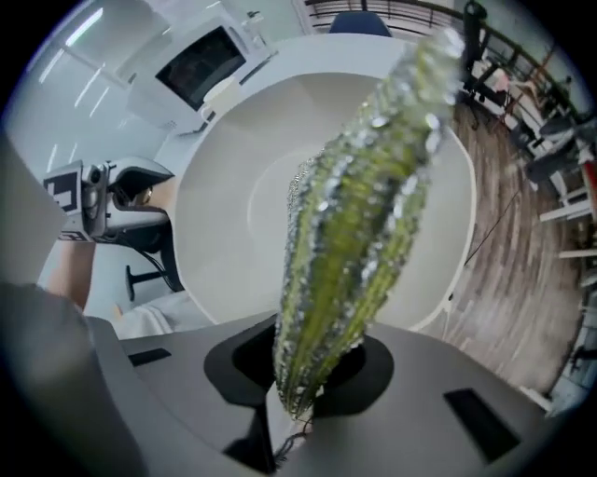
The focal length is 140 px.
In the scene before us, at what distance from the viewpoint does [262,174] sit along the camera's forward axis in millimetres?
230

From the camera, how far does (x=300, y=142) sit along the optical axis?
0.690 feet
